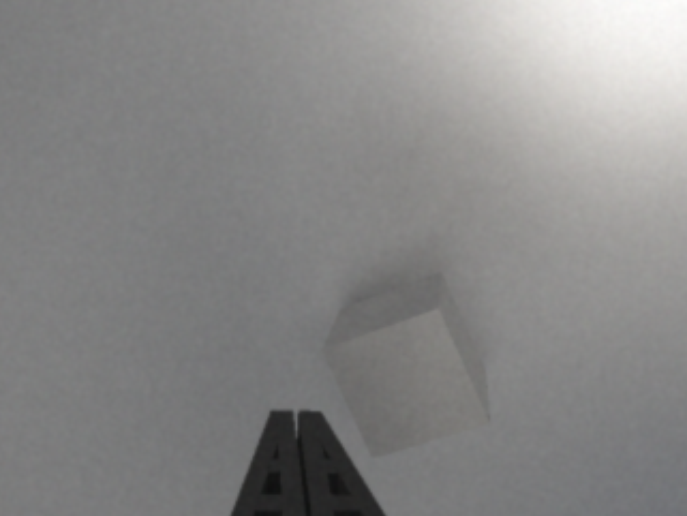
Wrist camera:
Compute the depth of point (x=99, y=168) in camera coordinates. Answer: I'd estimate 28.9 cm.
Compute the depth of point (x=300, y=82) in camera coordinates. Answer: I'd estimate 26.9 cm.
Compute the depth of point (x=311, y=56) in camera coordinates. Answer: I'd estimate 26.6 cm.
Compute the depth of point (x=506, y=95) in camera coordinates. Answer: I'd estimate 26.1 cm.
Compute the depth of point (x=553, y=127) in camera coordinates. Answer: I'd estimate 26.2 cm.
